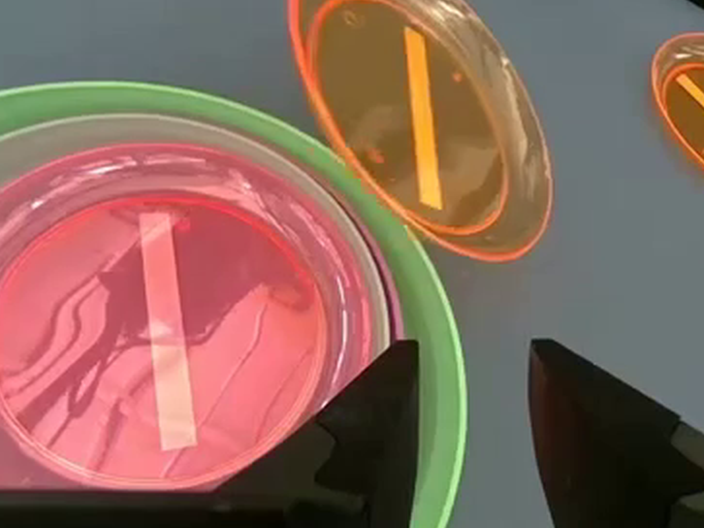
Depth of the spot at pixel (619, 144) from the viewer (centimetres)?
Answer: 39.1 cm
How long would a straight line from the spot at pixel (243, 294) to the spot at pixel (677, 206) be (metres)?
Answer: 0.277 m
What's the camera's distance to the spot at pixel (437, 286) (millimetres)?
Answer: 268 mm
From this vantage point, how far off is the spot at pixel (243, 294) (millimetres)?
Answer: 265 mm
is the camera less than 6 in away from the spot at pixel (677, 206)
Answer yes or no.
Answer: No
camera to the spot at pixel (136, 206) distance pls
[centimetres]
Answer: 27.0 cm
